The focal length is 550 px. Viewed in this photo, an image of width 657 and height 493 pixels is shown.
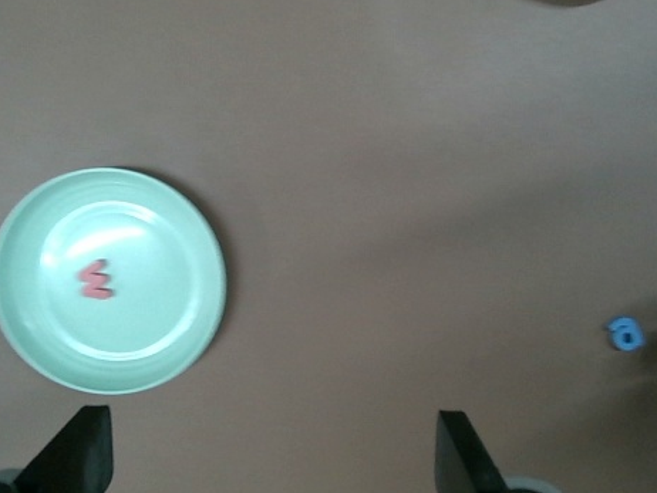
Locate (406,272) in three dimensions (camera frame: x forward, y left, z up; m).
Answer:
(0.518, -0.072, -0.023)

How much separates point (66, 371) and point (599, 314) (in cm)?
50.0

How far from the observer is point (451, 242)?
20.39 inches

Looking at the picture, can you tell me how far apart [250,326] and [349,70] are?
25.0 centimetres

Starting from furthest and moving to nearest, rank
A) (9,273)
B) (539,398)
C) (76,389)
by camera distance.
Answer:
1. (539,398)
2. (76,389)
3. (9,273)

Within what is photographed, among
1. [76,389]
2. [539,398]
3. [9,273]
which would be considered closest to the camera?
[9,273]

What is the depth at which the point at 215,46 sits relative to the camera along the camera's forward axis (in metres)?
0.48

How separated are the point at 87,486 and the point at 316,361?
39.5 cm

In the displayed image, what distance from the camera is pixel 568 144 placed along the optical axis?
51.5 cm

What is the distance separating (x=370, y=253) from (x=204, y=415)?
21.9 centimetres

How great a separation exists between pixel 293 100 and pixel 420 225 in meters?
0.16

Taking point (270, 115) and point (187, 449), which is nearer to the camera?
point (270, 115)

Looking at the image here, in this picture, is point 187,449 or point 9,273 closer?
point 9,273

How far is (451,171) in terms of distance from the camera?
50.9 centimetres

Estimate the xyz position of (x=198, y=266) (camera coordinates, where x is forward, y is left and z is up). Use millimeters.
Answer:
(489, 116, -17)

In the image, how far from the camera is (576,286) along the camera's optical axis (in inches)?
21.01

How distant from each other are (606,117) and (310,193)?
284mm

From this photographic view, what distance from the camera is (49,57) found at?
467 millimetres

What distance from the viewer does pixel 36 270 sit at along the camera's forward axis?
48.0 centimetres

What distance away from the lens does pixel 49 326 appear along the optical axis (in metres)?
0.49

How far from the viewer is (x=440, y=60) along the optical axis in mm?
495

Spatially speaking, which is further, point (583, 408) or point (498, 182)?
point (583, 408)

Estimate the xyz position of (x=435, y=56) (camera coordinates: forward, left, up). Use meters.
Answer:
(0.494, -0.096, 0.172)
